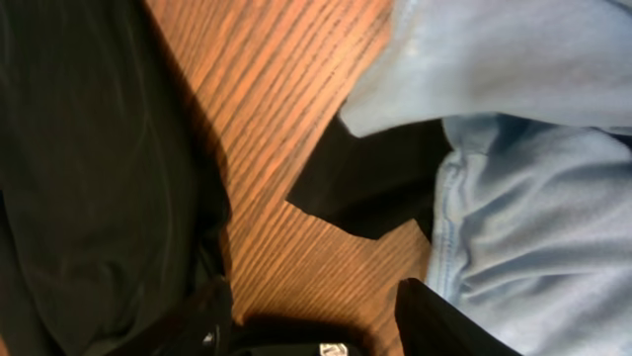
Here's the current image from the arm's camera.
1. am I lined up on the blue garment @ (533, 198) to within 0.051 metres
No.
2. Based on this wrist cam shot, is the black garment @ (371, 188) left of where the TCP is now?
No.
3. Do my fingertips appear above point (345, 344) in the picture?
Yes.
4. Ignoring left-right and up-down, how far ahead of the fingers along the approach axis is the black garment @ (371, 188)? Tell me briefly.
Looks like 0.071 metres.
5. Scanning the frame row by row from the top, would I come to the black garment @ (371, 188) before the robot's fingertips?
Yes.
